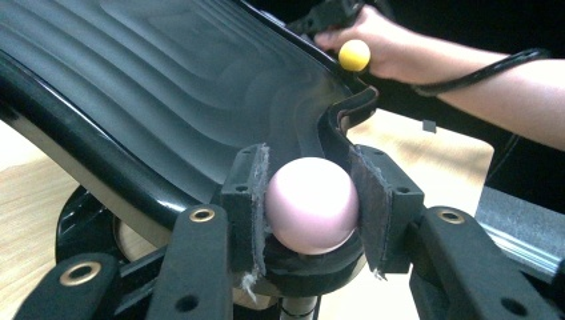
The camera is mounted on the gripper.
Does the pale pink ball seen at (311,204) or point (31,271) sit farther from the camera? point (31,271)
